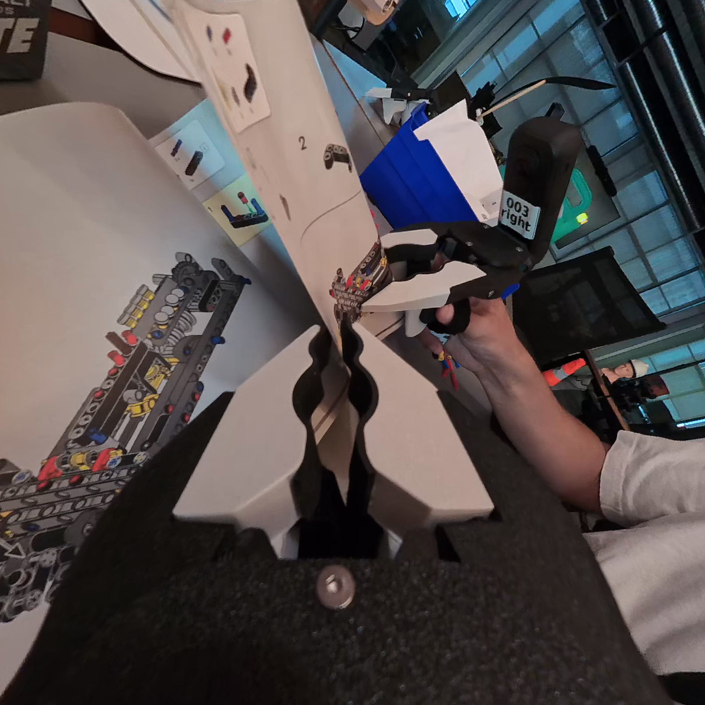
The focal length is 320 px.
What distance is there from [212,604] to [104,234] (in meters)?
0.153

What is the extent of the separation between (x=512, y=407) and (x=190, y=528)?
0.399 metres

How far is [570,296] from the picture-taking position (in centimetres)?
131.3

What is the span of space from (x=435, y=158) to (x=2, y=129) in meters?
0.415

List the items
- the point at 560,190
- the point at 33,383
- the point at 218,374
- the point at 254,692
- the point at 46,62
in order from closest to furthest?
the point at 254,692 → the point at 33,383 → the point at 218,374 → the point at 46,62 → the point at 560,190

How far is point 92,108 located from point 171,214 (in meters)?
0.053

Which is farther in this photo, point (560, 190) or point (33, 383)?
point (560, 190)

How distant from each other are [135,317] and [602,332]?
1432 mm

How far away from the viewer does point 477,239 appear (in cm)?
28.2

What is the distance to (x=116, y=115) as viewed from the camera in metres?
0.158

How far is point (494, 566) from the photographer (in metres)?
0.055

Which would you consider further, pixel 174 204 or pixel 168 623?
pixel 174 204

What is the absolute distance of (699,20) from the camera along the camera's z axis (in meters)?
3.559

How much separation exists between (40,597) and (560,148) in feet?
1.100

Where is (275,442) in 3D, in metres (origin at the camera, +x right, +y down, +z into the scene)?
(-0.019, 0.022, 0.078)

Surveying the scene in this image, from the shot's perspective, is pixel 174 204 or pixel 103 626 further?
pixel 174 204

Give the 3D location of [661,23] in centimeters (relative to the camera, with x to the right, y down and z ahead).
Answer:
(355.5, -378.0, 399.7)

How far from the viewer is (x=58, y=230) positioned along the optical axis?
127mm

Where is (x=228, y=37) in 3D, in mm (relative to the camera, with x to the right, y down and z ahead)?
(-40, -101, 106)

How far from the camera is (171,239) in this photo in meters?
0.158

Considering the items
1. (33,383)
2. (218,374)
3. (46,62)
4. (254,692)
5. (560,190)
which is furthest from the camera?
(560,190)

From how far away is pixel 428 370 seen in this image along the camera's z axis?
38.6 centimetres

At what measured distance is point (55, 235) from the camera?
0.414 feet
